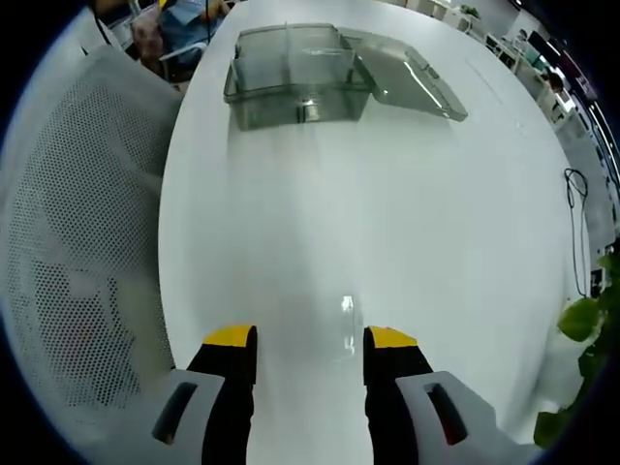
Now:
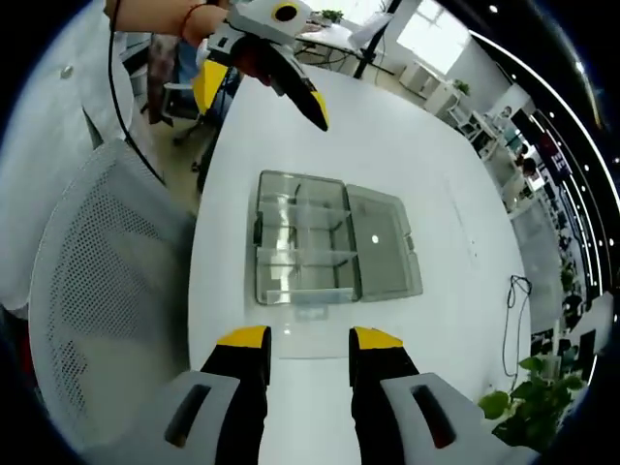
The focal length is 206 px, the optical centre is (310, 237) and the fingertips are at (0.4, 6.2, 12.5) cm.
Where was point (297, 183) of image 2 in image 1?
[282, 36]
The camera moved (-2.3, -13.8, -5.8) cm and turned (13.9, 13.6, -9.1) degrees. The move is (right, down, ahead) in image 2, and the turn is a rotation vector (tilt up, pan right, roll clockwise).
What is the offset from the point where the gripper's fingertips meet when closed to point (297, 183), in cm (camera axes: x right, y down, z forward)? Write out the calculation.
Same point in image 1: (282, 36)
Lens distortion: too large to triangulate
Estimated depth ≈ 26.3 cm
Right of the camera ≈ -1.7 cm
Down from the camera ≈ -7.1 cm
From the fingertips = (right, down, depth) - fingertips = (-1.7, -7.1, 26.3) - (0.4, 6.2, 12.5) = (-2.1, -13.3, 13.8) cm
Is that point where the fingertips would close? no
